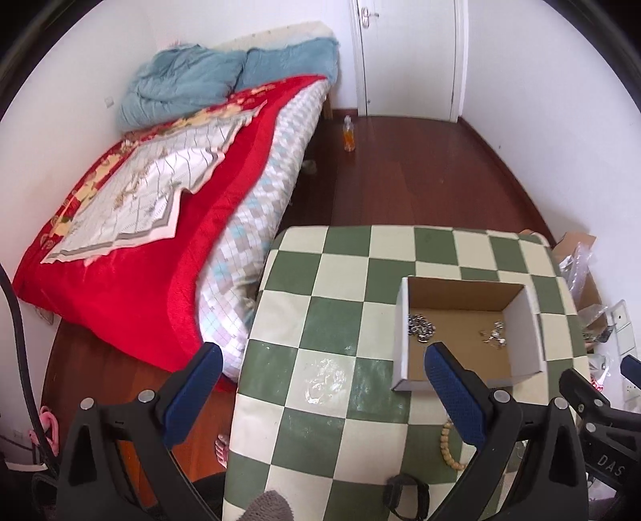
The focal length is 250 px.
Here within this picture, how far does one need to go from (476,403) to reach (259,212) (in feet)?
1.541

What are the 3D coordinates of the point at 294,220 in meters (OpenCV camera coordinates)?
(-0.123, -0.229, 1.071)

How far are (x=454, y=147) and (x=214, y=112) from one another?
154.7 cm

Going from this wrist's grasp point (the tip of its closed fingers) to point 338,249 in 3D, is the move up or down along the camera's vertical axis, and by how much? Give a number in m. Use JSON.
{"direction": "up", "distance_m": 0.070}

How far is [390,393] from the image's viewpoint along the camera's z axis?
25.4 cm

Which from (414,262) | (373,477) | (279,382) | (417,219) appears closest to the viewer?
(373,477)

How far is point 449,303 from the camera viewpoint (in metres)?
0.290

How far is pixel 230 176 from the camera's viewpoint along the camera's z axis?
0.502 m

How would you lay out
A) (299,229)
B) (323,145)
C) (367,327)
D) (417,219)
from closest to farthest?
1. (367,327)
2. (299,229)
3. (417,219)
4. (323,145)

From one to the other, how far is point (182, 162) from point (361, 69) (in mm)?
1697

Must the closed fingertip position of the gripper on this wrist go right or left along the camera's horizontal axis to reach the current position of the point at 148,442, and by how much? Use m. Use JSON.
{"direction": "left", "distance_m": 0.047}

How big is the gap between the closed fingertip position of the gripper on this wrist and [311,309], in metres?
0.202

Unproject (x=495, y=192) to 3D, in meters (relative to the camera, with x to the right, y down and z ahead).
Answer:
(0.975, -0.446, 1.079)

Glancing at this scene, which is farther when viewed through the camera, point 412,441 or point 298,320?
point 298,320

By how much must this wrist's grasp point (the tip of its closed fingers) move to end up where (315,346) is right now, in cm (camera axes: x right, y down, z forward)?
(-0.8, 5.9, 17.0)

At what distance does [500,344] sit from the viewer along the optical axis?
259 millimetres

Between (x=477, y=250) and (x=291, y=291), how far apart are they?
0.313 meters

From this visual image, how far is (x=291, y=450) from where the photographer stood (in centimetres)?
22.5

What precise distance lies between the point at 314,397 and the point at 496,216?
1203 millimetres

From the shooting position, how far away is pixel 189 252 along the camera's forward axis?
0.350 meters

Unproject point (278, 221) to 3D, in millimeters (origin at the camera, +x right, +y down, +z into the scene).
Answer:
(-93, -106, 504)

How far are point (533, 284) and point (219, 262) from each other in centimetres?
52.6

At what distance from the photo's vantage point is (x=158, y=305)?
31.5cm

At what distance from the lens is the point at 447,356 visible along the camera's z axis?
88mm

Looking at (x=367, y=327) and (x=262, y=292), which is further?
(x=262, y=292)

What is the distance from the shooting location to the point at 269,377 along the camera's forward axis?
0.281 metres
